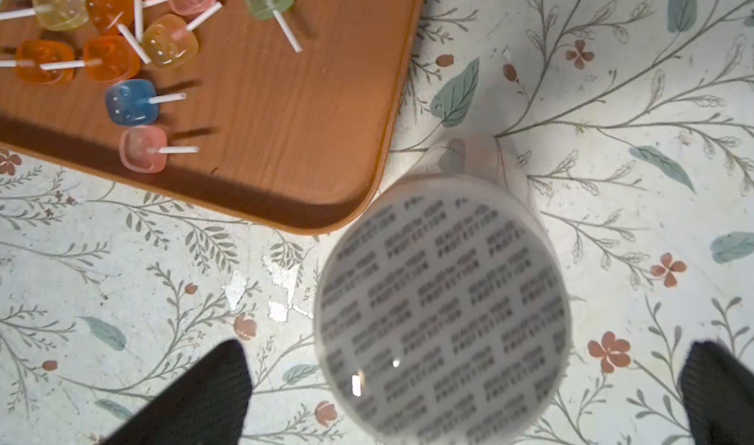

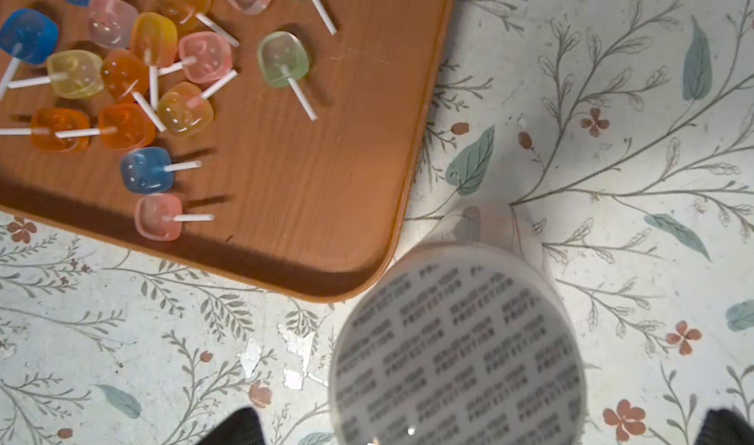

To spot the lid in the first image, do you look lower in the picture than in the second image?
No
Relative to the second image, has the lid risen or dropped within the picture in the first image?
Risen
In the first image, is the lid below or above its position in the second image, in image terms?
Above
